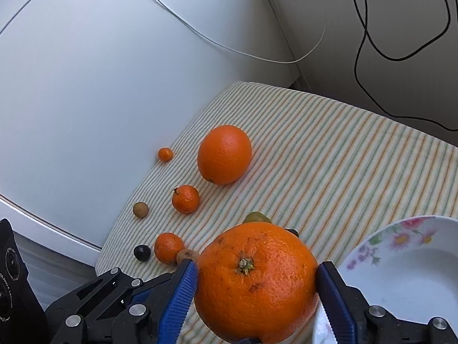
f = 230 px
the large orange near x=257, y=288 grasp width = 2.3 in
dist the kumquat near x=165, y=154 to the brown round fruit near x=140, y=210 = 4.2 in
